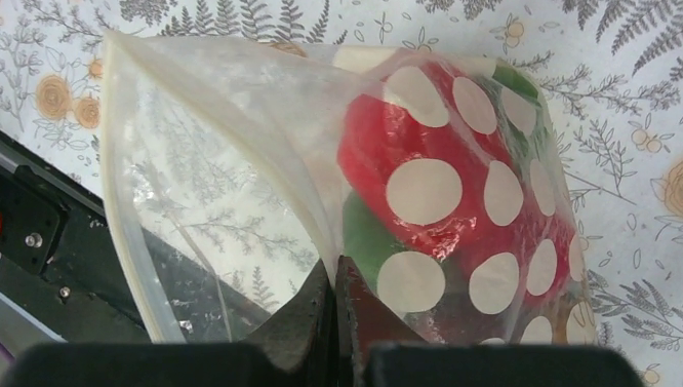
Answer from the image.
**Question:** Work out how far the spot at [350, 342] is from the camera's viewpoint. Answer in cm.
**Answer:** 8.0

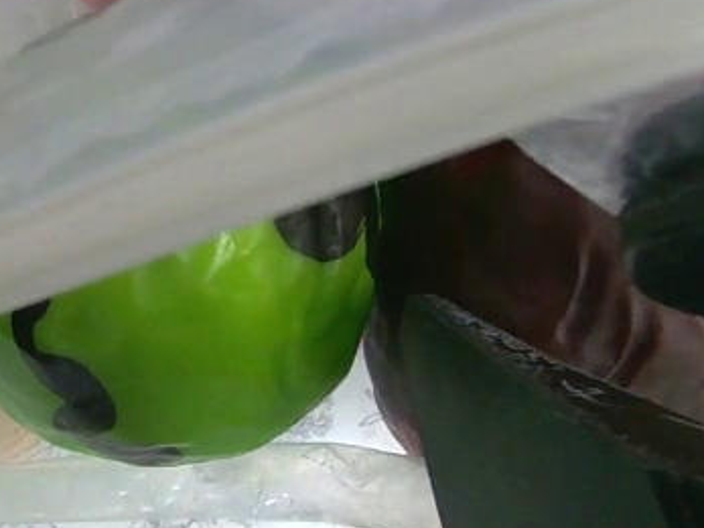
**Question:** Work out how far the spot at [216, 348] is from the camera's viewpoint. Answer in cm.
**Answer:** 12.6

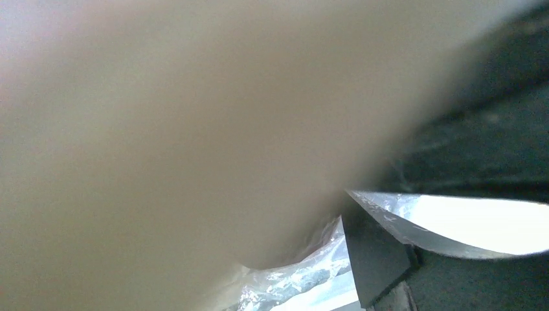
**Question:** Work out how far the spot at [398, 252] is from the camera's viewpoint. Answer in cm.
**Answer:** 7.7

